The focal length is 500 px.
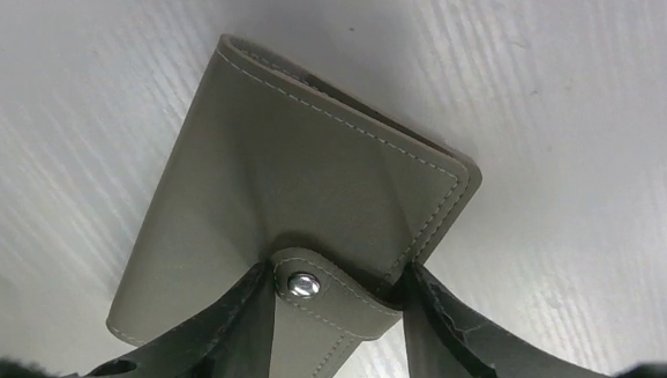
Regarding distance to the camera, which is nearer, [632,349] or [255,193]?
[255,193]

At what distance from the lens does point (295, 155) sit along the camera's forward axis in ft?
0.428

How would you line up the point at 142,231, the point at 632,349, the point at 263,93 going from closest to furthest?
the point at 263,93, the point at 142,231, the point at 632,349

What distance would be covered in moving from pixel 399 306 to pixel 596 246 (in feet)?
0.219

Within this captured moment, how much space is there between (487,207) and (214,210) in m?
0.081

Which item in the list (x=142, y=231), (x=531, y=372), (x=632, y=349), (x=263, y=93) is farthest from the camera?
(x=632, y=349)

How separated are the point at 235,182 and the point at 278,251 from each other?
0.077ft

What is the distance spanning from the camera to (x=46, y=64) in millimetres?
135

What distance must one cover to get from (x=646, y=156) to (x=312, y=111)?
98 mm

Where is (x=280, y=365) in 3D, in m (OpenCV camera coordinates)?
(-0.017, 0.058, 0.160)

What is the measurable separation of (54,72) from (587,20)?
0.140m

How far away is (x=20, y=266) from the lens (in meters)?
0.164

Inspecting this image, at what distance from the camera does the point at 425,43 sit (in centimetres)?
13.0

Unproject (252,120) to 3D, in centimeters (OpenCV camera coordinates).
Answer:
(-2.0, -1.7, 12.7)

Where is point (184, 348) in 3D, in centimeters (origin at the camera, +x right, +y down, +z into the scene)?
(-2.5, 2.7, 8.3)

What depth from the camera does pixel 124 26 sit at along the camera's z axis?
0.428 ft

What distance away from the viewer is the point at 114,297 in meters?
0.169

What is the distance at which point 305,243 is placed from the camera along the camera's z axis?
5.55 inches

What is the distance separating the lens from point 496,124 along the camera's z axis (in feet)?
0.458

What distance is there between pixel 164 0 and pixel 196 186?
0.047 m

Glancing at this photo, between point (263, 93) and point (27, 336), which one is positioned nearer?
point (263, 93)

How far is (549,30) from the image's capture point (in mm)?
128

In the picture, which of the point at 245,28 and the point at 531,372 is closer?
the point at 531,372
